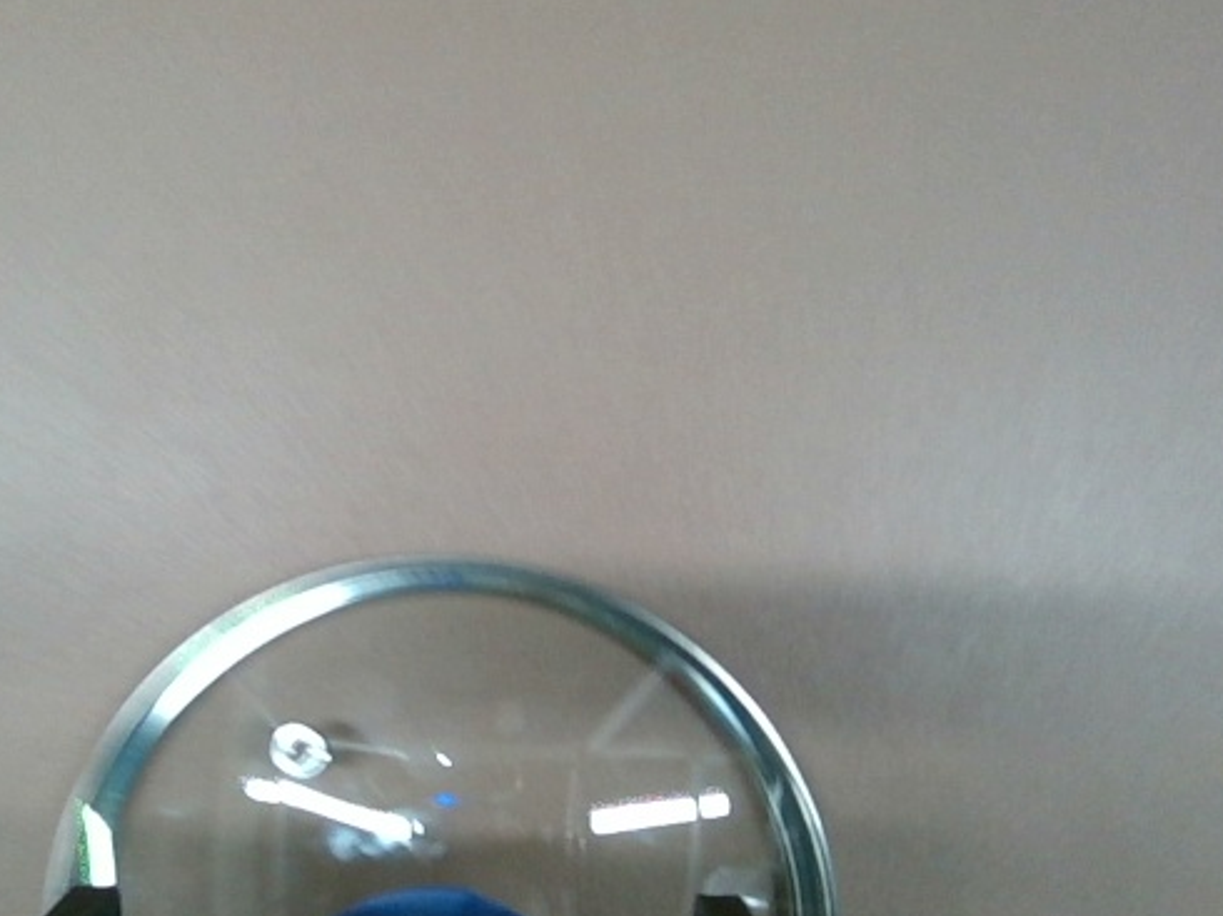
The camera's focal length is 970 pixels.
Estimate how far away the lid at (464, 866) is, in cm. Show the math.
True size ~ 17.5 cm
Endpoints: (53, 866), (829, 866)
Size in the image = 829 - 53 = 776 px
Depth = focal length * true size / size in the image = 970 * 17.5 / 776 = 21.9 cm
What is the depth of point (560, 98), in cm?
21.3
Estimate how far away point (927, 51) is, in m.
0.21
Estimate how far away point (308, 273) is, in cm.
21.3
